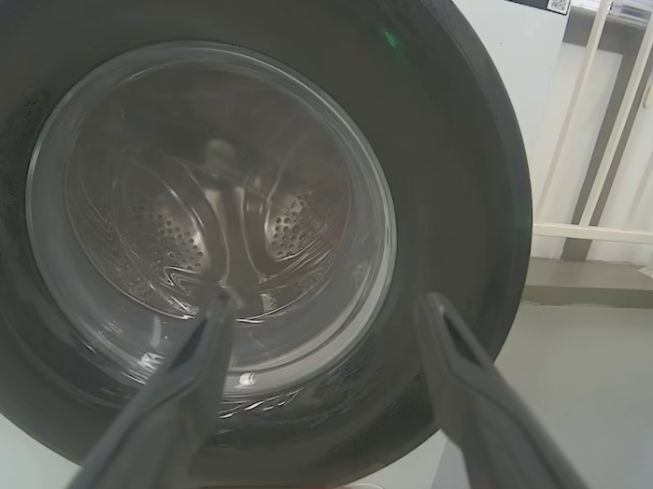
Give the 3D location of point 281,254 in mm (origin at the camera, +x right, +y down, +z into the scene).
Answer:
(-45, 10, 465)

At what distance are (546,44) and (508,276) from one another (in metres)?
0.223

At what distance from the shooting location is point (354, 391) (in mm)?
428

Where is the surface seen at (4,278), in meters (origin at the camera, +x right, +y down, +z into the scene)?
(-0.270, 0.029, 0.376)

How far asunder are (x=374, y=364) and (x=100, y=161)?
1.009 ft

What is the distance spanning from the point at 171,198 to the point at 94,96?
0.379ft

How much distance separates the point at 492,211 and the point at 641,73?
1.387 metres

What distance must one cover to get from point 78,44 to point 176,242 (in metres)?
0.201

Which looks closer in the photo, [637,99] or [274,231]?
[274,231]

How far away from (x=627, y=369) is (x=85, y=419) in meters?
1.196

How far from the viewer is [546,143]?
1414 millimetres

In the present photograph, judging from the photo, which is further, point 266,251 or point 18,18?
point 266,251

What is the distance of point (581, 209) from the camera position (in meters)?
1.573

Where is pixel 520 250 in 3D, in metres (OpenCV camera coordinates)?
(0.145, 0.004, 0.339)

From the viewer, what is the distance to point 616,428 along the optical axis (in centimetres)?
91.0

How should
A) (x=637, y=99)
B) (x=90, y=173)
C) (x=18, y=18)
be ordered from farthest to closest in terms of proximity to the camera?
(x=637, y=99) > (x=90, y=173) > (x=18, y=18)

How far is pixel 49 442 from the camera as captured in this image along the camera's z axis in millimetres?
428

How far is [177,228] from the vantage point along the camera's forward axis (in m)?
0.450

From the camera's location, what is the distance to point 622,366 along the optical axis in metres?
1.130

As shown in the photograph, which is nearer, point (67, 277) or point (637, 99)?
point (67, 277)

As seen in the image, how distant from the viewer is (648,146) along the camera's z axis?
1468 millimetres

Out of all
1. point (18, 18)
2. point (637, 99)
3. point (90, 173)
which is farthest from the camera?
point (637, 99)

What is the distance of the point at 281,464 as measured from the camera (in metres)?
0.418
